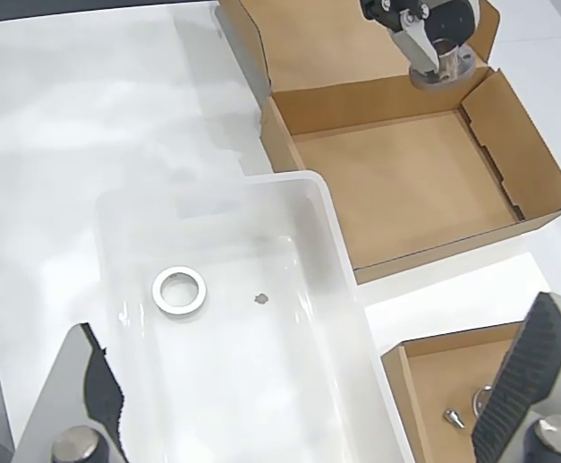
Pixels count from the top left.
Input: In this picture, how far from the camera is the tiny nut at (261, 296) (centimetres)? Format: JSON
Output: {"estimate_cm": 43.4}
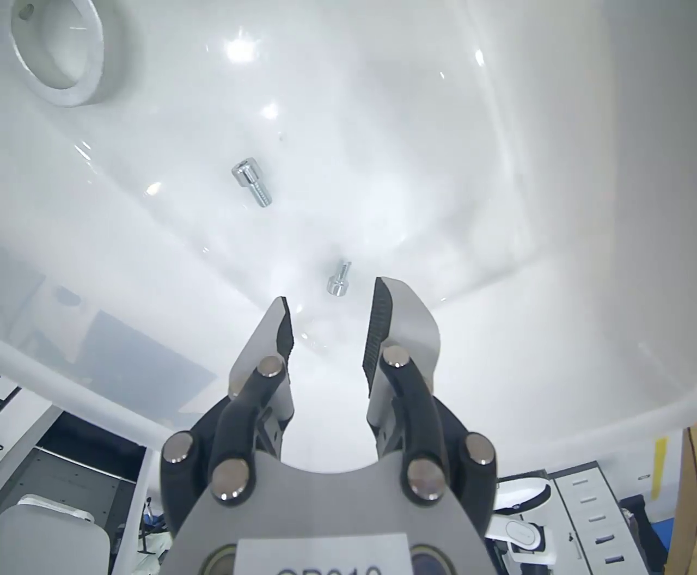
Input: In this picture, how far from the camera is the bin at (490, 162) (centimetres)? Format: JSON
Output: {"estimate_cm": 12.5}
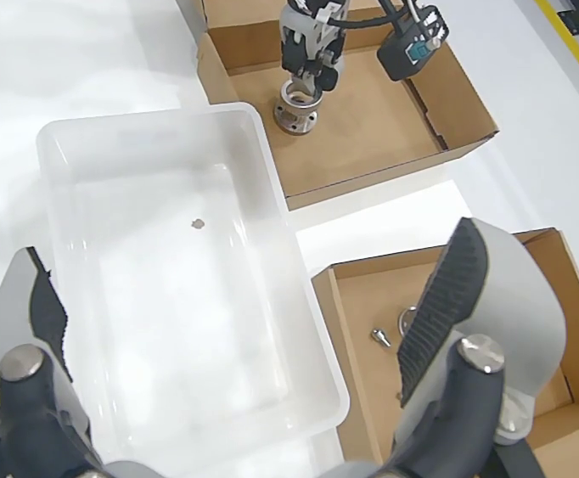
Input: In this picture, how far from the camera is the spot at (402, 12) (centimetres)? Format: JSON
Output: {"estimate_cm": 34.8}
